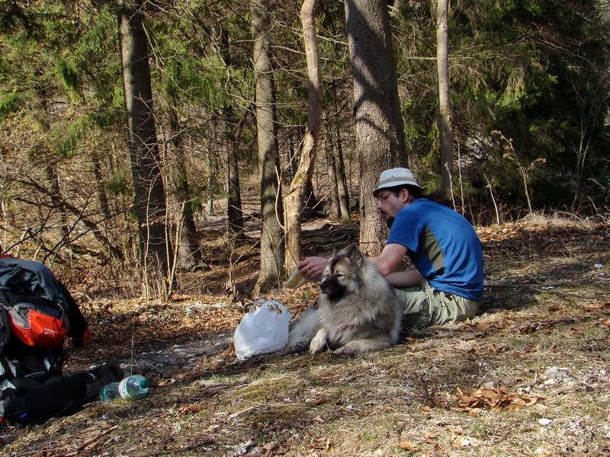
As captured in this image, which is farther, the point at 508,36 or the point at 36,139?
the point at 508,36

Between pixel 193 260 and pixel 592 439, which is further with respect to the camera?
pixel 193 260

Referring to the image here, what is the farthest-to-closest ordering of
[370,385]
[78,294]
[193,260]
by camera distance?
[193,260] → [78,294] → [370,385]

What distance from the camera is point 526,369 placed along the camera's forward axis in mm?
3574

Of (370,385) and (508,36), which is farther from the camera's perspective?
(508,36)

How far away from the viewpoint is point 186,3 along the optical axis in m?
10.2

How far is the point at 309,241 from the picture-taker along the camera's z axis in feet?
60.9

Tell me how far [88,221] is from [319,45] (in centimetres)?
639

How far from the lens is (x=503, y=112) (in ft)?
47.3

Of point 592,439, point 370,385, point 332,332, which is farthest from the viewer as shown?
point 332,332

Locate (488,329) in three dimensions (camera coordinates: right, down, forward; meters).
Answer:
(1.72, 0.95, 4.61)

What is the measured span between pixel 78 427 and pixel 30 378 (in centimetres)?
67

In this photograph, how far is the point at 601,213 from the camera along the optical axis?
15.5 metres

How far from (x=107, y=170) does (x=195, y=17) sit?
4.46m

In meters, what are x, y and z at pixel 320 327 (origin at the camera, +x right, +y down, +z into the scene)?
(0.15, 0.97, 4.81)

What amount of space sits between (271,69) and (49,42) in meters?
5.57

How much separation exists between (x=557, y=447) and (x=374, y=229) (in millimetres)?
5229

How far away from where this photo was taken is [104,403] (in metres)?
3.99

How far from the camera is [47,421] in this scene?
12.2ft

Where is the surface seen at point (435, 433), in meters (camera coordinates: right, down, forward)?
(0.74, 1.16, 2.78)

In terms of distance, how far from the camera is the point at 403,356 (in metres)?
4.16

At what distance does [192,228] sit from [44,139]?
5.33m

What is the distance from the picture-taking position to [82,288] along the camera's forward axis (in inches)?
396
